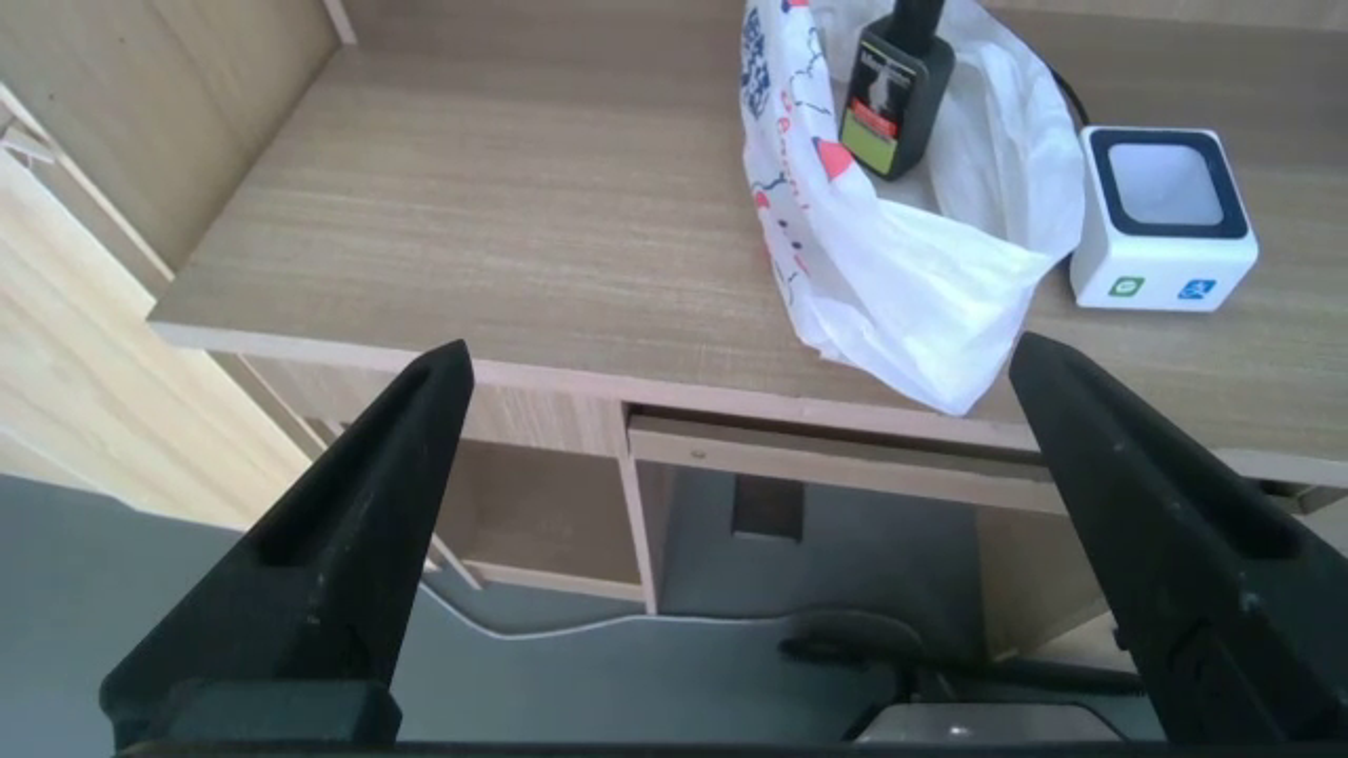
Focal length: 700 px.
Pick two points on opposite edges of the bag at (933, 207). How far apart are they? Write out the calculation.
True span ≈ 19.7 cm
Endpoints: (757, 207), (1083, 207)
Span in the image = 1083 − 757 = 326 px
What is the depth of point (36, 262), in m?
0.495
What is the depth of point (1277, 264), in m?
0.498
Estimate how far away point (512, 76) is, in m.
0.602
